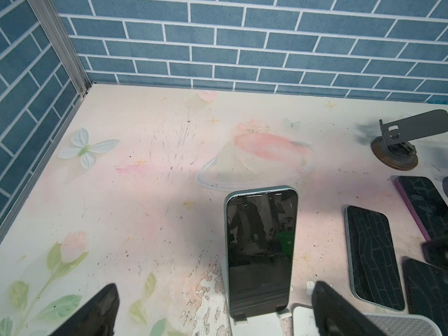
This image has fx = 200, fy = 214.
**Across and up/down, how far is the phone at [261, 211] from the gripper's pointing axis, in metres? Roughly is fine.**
0.05 m to the right, then 0.02 m down

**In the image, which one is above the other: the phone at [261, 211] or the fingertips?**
the phone at [261, 211]

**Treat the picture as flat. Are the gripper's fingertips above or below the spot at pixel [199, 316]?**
above

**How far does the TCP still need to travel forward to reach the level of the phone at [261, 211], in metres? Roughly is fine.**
0.09 m

